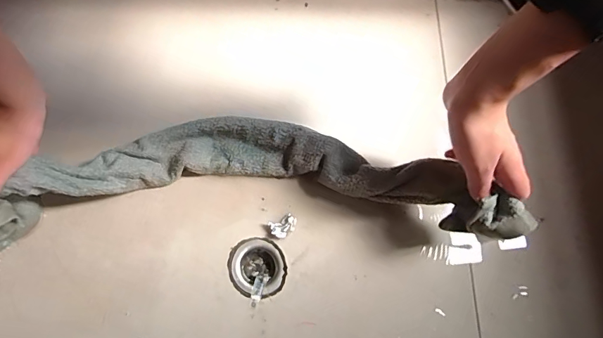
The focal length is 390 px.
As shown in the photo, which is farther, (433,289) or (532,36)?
(433,289)

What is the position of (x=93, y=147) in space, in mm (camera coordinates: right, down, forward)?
(-296, -30, 523)

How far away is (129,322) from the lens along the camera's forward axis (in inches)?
15.20

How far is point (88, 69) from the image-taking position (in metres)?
0.511

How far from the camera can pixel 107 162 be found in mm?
400

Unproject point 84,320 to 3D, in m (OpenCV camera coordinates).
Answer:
(-0.227, 0.159, 0.379)

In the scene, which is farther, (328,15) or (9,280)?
(328,15)

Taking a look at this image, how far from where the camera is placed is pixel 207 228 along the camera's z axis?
0.428m

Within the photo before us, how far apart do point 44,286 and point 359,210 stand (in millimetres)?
357

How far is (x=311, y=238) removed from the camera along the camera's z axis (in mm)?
440

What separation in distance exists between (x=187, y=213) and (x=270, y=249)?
10.2cm

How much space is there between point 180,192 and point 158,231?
0.050m

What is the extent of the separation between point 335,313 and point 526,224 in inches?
7.70

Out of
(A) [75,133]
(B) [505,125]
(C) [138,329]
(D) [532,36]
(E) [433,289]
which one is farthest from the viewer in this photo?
(A) [75,133]

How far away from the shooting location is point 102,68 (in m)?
0.519

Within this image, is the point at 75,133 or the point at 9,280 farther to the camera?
the point at 75,133

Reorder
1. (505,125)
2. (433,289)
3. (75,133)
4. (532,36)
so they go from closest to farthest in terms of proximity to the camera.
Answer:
1. (532,36)
2. (505,125)
3. (433,289)
4. (75,133)

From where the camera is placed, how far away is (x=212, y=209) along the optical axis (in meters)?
0.437

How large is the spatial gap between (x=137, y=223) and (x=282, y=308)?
0.185 metres

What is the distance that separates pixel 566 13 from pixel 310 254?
0.294 m

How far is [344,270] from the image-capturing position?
0.438m

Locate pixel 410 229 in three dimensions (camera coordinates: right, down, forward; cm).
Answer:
(11.9, 6.9, 46.0)

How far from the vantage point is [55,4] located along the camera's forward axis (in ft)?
1.581
